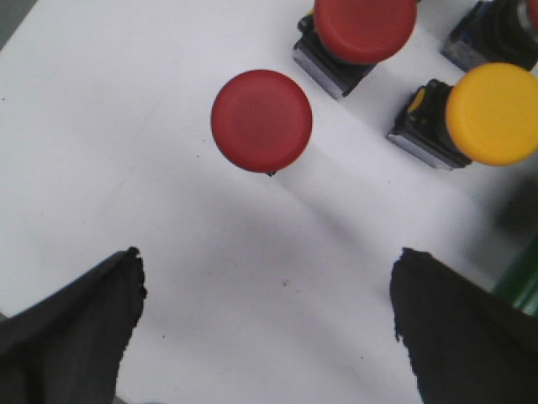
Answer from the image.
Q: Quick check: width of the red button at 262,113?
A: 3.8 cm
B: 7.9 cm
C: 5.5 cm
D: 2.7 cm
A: A
